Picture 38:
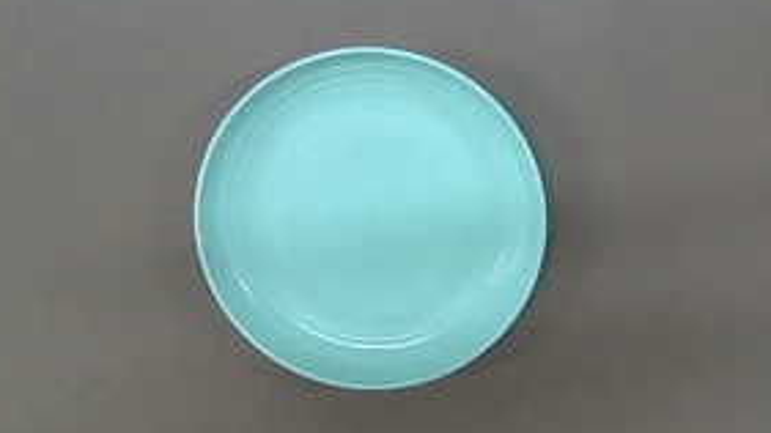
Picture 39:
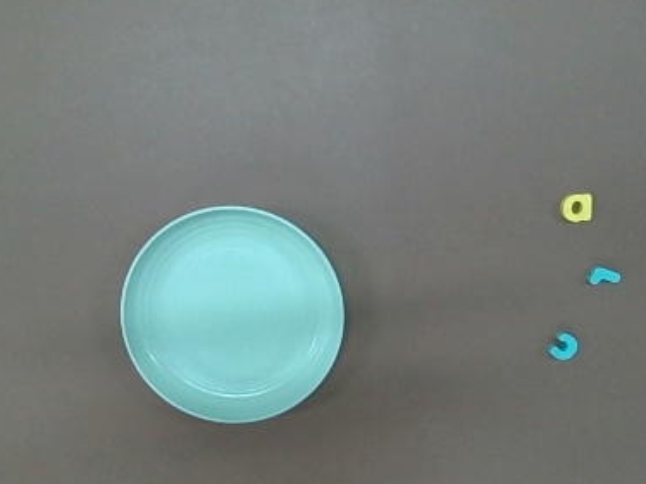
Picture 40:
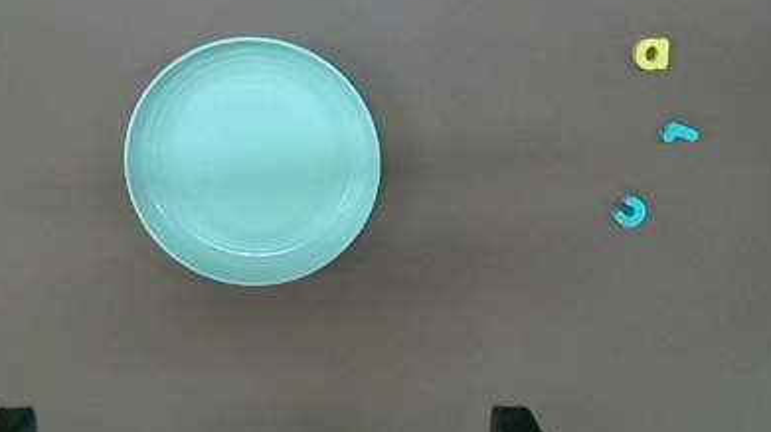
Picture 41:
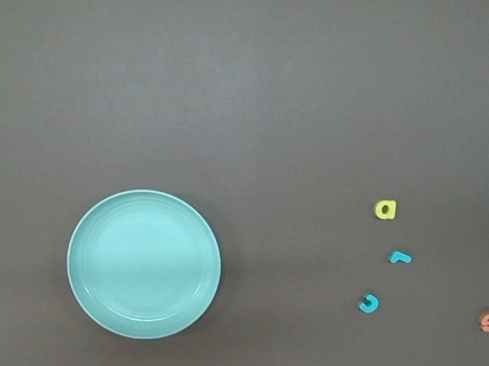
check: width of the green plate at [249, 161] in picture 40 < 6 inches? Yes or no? No
